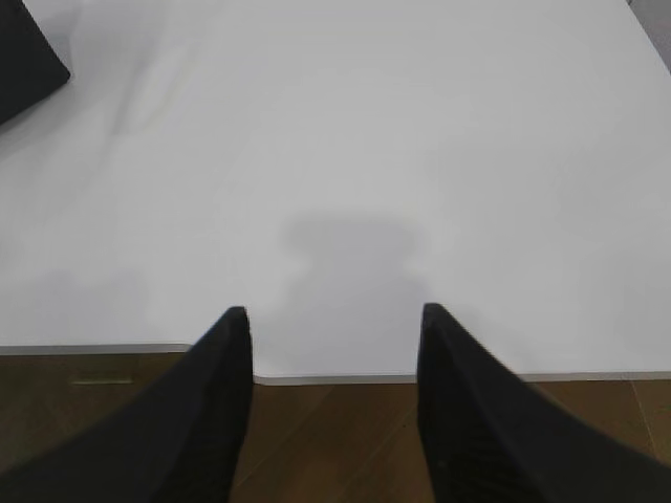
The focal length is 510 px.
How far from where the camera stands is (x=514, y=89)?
1.624 feet

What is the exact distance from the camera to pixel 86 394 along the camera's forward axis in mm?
1040

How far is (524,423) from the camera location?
7.3 centimetres

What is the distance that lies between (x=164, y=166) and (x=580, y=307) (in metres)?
0.344

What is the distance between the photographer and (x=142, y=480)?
6.0 cm

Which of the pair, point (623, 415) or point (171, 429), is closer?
point (171, 429)

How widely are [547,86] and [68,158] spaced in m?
0.440

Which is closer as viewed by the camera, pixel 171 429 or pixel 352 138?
pixel 171 429

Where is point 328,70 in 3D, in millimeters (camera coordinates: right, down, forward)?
(-9, -159, 507)

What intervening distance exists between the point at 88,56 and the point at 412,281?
15.40 inches

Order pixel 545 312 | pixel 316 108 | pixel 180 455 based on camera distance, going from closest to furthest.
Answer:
1. pixel 180 455
2. pixel 545 312
3. pixel 316 108

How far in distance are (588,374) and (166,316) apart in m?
0.289

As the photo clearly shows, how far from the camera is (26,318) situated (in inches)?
14.08

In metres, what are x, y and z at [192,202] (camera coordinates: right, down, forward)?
(-0.117, -0.024, 0.414)

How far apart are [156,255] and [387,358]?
7.36 inches

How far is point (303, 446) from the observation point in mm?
1028

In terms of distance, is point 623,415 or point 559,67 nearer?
point 559,67

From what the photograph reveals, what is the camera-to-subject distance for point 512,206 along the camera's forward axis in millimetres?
417

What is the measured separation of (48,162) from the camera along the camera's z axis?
43.5 cm

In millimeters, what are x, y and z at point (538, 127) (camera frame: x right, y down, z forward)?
(181, -95, 467)

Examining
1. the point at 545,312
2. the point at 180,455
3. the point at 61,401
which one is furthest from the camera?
the point at 61,401

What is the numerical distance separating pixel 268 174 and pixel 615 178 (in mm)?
291

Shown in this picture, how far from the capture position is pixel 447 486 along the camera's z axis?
10.1cm
